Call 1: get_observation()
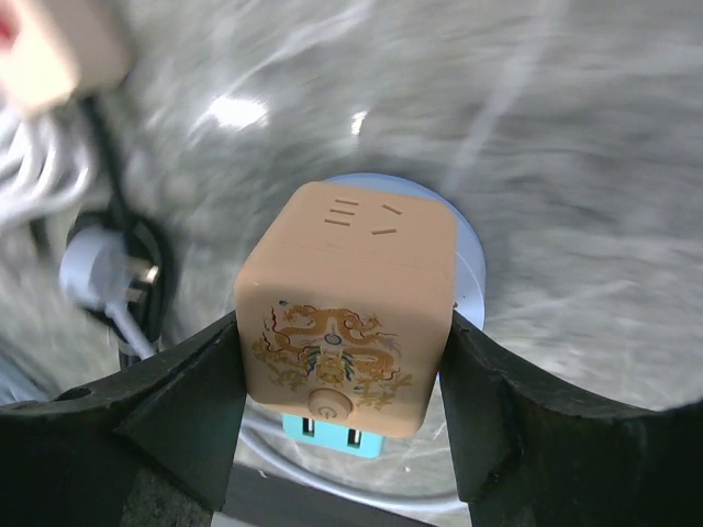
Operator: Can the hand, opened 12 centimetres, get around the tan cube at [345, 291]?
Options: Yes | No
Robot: Yes
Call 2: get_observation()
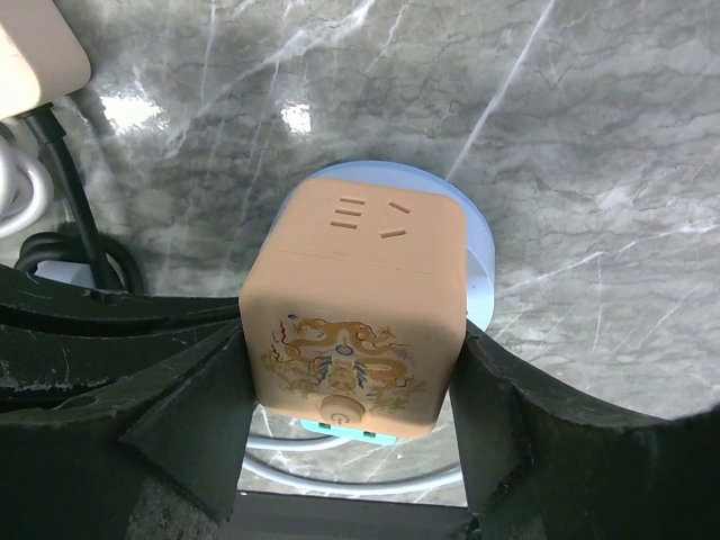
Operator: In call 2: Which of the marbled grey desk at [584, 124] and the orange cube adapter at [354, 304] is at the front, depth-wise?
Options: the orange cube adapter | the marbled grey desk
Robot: the orange cube adapter
